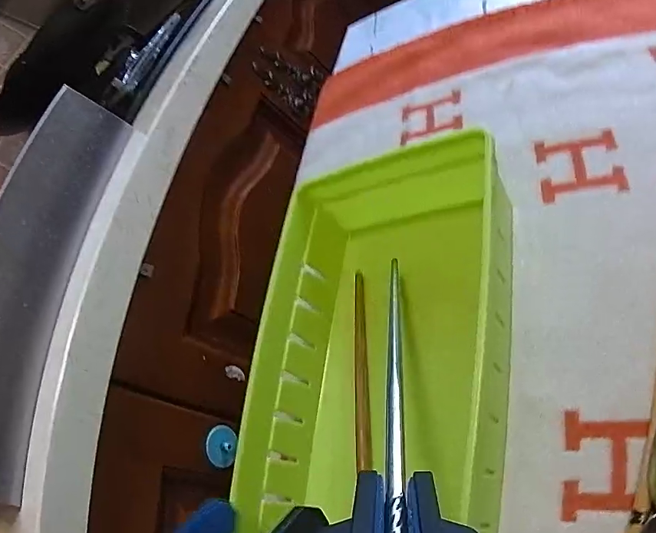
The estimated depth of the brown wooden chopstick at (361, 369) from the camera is 9.3 inches.
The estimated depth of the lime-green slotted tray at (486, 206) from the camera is 7.1 inches.
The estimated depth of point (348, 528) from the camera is 3.4 inches.
